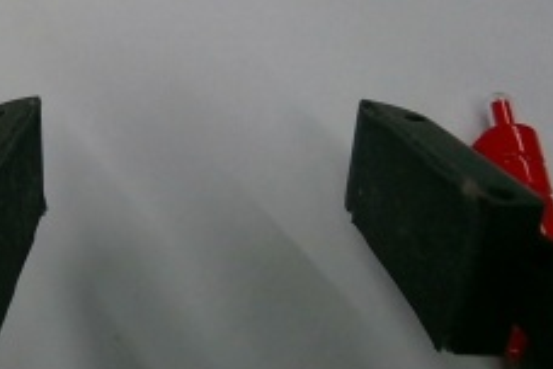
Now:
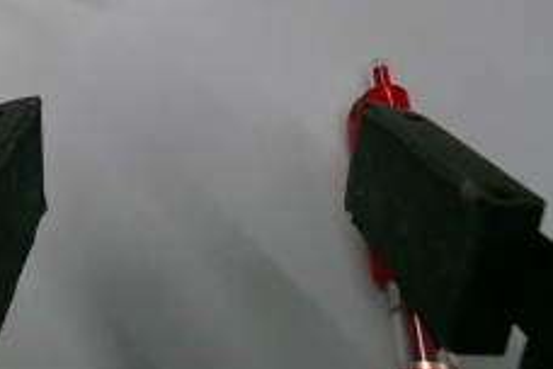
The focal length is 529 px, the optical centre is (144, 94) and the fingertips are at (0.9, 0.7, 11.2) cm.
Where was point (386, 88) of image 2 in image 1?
[513, 127]
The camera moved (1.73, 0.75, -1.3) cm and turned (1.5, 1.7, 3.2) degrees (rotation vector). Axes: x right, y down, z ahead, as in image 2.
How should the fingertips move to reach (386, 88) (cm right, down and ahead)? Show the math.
Same point in image 1: (513, 127)
Lens distortion: small
With the camera's turn undone = (513, 127) rotated by (-1.5, -1.7, -3.2) degrees = (492, 120)
Disparity in x = 492 − 386 = 106 px
Pixels from centre = 492 − 144 = 348 px
Depth = (focal length × move right − pixels from centre × move ahead) / disparity = (529 × 1.73 − 348 × (-1.3)) / 106 = (915.17 − (-452.4)) / 106 = 1367.57 / 106 = 12.9 cm
Right of the camera = (x − centre x) × depth / focal length = (386 − 144) × 12.9 / 529 = 5.9 cm
Down from the camera = (y − centre y) × depth / focal length = (88 − 94) × 12.9 / 529 = -0.1 cm
Offset = (right, down, depth) − fingertips = (5.9, -0.1, 12.9) − (0.9, 0.7, 11.2) = (5.0, -0.8, 1.7) cm
Between the fingers? no
